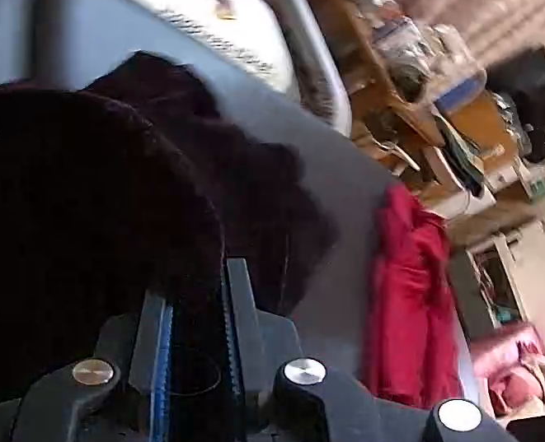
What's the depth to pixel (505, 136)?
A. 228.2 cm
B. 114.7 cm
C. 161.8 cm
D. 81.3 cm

A

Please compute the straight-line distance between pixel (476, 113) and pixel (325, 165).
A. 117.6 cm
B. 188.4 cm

B

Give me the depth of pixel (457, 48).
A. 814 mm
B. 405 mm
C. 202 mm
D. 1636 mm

D

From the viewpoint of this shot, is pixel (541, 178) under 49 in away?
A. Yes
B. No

B

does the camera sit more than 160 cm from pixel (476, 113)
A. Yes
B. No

A

